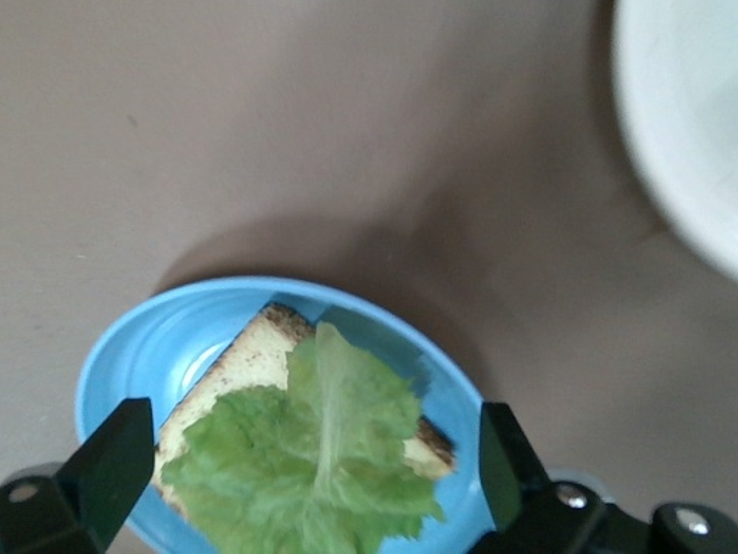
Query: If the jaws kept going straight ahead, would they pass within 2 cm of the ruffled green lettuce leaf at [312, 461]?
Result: no
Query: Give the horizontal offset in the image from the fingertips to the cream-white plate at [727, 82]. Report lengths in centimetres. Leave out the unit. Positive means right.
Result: 12.6
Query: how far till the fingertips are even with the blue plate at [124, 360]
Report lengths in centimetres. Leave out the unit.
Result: 8.6
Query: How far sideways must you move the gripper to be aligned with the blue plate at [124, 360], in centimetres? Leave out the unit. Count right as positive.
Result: -9.4
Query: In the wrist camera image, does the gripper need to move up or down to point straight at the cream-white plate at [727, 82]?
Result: up
